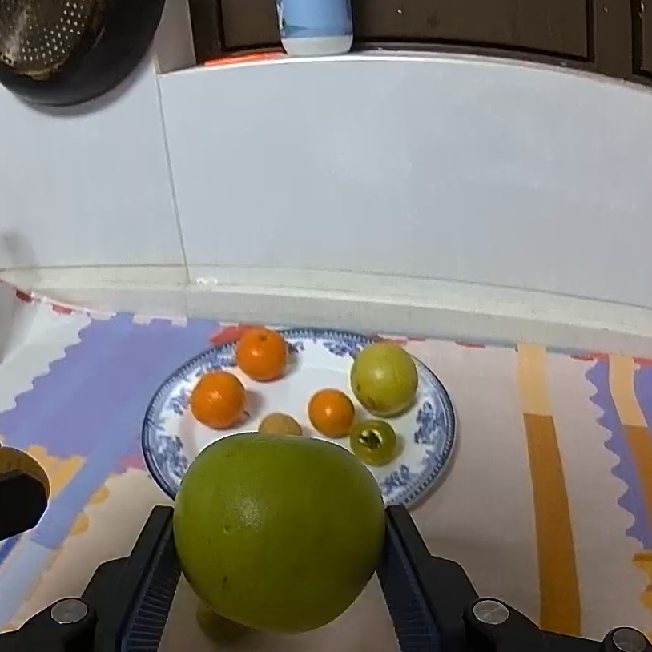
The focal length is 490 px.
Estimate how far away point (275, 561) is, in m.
0.089
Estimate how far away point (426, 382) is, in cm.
36.2
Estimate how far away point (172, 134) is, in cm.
38.5
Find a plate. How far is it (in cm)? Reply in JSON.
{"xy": [322, 355], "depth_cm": 41.1}
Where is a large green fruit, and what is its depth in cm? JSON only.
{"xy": [278, 521], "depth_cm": 9.1}
